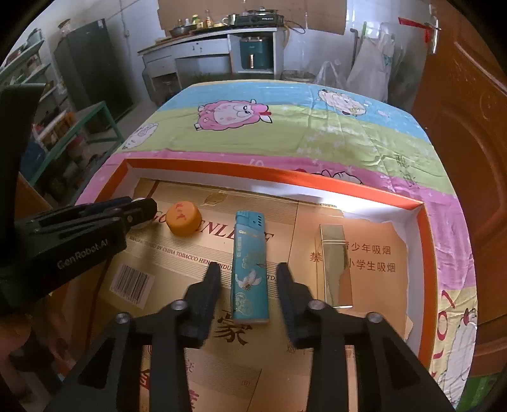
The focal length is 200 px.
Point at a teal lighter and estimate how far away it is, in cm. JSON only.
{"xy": [249, 282], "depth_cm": 11.6}
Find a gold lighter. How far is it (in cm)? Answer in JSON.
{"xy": [331, 256], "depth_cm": 11.6}
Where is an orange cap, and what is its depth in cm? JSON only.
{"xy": [183, 218], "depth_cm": 15.0}
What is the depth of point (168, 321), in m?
0.064
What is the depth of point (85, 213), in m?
0.121
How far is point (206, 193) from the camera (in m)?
0.176
